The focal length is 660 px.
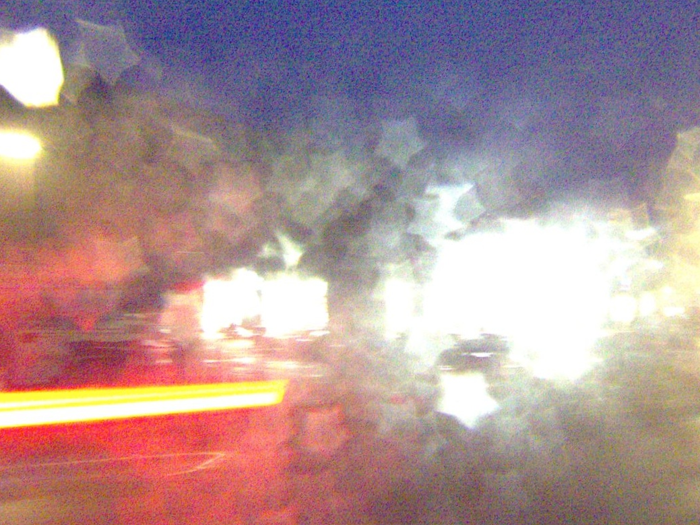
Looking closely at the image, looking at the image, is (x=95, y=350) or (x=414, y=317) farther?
(x=414, y=317)

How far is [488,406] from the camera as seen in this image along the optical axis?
6911mm

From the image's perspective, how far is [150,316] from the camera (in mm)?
2831

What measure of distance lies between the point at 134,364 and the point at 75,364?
0.23m

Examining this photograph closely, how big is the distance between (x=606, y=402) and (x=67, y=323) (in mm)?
6317

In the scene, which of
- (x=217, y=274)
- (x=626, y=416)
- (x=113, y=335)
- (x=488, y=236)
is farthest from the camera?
(x=488, y=236)

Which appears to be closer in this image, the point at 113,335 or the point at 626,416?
the point at 113,335

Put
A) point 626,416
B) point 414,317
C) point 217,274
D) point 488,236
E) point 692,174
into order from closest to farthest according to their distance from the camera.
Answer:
point 217,274 → point 626,416 → point 488,236 → point 414,317 → point 692,174

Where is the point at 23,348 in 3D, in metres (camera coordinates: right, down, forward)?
(-1.24, 0.32, 2.60)

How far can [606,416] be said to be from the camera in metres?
7.22

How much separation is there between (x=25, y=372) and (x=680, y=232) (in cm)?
4672

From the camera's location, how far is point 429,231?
3221 cm

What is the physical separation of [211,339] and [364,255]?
52256mm

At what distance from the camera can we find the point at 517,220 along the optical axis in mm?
8307

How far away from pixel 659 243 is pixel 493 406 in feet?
119

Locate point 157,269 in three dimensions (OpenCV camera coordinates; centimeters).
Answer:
(-81, 3, 286)

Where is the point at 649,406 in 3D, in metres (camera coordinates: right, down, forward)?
(3.46, 1.60, 7.44)

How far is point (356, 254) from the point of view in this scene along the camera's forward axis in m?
54.8

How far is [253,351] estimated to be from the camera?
9.77 ft

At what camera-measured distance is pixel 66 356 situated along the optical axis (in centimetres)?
259

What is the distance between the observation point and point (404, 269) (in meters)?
33.5

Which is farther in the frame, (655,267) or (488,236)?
(655,267)

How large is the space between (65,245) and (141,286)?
35 cm
